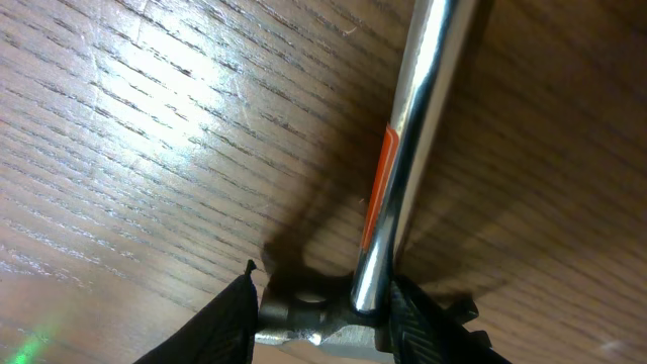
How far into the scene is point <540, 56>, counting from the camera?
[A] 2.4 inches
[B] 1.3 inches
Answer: A
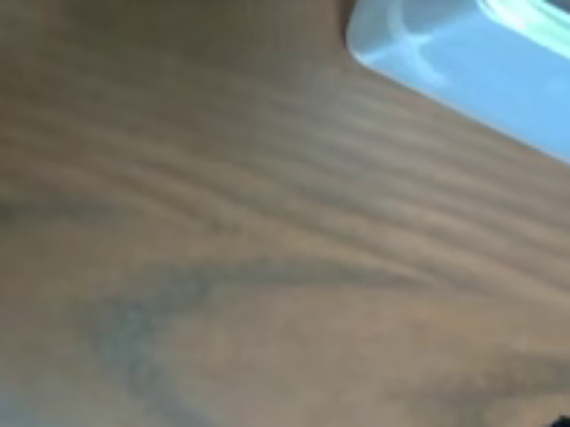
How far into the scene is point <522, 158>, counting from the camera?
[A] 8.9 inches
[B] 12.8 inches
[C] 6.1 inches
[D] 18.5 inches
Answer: B
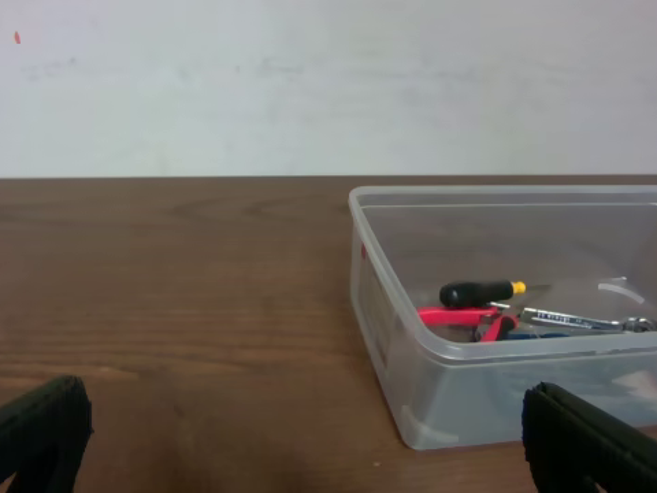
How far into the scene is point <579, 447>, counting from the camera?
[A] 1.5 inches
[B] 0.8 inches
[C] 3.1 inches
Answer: C
